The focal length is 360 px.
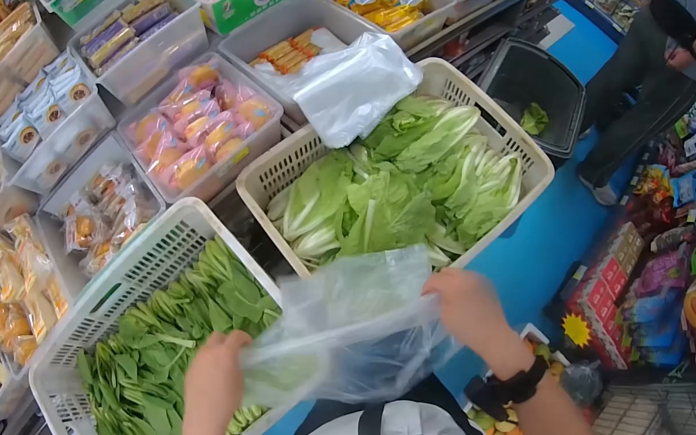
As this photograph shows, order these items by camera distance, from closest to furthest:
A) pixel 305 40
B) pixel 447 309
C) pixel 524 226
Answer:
pixel 447 309
pixel 305 40
pixel 524 226

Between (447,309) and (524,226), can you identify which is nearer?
(447,309)

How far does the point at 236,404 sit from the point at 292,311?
173 millimetres

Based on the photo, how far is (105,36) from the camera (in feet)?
2.11

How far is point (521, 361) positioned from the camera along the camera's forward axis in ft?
1.16

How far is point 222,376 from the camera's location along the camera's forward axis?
354mm

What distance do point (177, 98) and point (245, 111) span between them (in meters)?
0.18

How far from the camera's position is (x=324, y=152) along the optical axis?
2.767 feet

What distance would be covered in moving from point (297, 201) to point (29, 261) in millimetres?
638

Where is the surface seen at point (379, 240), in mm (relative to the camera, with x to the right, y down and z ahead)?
(67, 47, 747)

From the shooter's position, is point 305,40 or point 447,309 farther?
point 305,40

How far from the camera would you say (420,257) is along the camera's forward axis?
0.54m

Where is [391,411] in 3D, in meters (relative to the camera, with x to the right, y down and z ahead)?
(0.066, 0.268, 0.439)

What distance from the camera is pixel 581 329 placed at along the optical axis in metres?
1.10

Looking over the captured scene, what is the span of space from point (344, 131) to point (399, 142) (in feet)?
0.42

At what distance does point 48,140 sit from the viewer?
54.9 cm

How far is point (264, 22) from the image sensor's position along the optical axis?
32.15 inches

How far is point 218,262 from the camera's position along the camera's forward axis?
2.406ft

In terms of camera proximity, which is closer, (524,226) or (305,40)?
(305,40)

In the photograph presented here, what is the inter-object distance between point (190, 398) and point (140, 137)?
61.1cm

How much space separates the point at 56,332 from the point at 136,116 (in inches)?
20.79

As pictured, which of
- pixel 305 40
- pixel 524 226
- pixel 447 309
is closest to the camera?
pixel 447 309

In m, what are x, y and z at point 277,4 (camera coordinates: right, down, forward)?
(-0.166, -0.566, 0.791)
